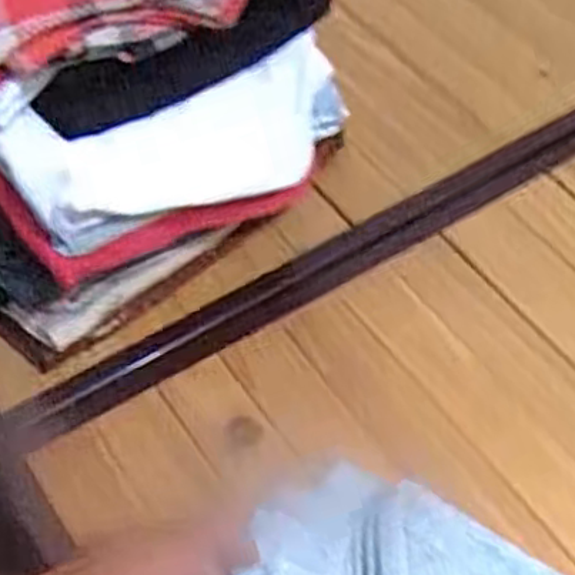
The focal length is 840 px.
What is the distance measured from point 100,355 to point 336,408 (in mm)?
167

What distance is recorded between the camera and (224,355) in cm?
57.0

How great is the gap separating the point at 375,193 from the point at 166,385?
1.067 feet

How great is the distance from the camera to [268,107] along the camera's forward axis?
20.68 inches

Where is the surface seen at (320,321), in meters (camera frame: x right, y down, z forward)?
(0.022, 0.025, 0.574)

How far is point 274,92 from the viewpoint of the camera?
52.6 cm

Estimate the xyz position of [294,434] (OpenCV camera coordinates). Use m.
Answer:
(0.005, 0.103, 0.582)

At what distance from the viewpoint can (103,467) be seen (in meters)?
0.536

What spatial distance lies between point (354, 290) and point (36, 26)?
10.70 inches

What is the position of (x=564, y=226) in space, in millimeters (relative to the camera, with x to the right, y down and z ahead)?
(205, -43, 654)

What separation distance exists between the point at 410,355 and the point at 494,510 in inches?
4.86

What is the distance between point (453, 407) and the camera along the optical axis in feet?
1.954

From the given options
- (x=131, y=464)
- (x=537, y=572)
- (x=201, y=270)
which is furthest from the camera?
(x=201, y=270)

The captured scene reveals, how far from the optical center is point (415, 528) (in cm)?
48.5

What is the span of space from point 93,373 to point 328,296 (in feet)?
0.558

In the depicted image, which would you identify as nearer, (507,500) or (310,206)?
(507,500)

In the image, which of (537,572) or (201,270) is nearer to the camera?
(537,572)

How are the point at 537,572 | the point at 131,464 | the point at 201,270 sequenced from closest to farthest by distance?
the point at 537,572, the point at 131,464, the point at 201,270

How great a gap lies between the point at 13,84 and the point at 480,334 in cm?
35.2

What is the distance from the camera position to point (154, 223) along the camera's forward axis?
0.488 meters

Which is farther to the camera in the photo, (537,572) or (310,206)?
(310,206)

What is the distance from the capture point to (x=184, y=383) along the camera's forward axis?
0.562 meters

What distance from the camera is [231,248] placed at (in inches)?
24.45
